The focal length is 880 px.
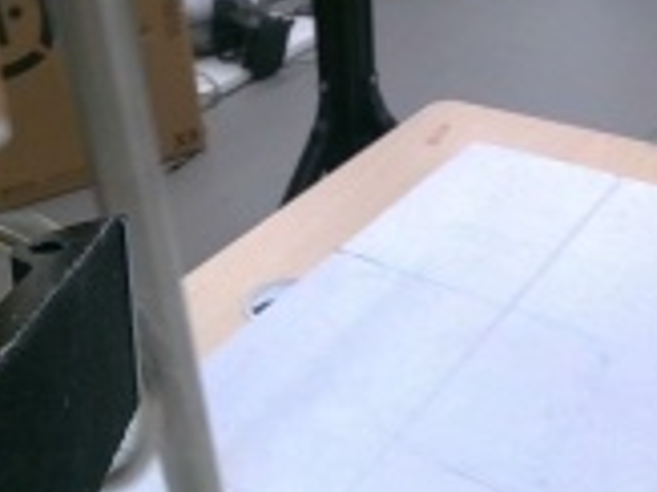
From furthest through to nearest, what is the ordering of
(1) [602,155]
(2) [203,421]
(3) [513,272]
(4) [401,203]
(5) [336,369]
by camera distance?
(1) [602,155]
(4) [401,203]
(3) [513,272]
(5) [336,369]
(2) [203,421]

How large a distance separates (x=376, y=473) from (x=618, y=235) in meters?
0.270

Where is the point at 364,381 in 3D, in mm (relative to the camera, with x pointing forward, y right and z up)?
(499, 21, -76)

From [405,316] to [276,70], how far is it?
207.2 cm

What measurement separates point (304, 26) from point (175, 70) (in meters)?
0.836

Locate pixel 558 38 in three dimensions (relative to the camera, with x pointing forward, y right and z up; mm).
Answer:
(2664, 708, 639)

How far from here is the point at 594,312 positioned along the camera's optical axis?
0.538 m

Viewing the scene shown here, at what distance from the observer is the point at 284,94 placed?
7.941 feet

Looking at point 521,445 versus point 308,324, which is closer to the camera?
point 521,445

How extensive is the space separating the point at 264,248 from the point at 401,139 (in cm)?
20.2

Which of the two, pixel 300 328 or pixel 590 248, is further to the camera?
pixel 590 248

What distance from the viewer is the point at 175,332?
0.256 metres

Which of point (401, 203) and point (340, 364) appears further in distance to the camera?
point (401, 203)

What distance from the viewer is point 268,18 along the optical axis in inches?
96.69

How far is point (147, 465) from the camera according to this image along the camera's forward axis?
456 millimetres

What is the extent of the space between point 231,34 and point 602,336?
2.148 m

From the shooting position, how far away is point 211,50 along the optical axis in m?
2.568

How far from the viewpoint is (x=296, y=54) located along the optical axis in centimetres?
265.6

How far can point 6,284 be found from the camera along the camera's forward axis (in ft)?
5.604

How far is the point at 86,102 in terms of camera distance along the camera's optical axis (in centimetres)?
21.7

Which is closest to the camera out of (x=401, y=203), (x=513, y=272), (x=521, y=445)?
(x=521, y=445)

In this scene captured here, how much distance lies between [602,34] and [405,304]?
7.719 feet

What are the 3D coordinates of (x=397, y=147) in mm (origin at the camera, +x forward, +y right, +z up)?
(762, 60, 86)
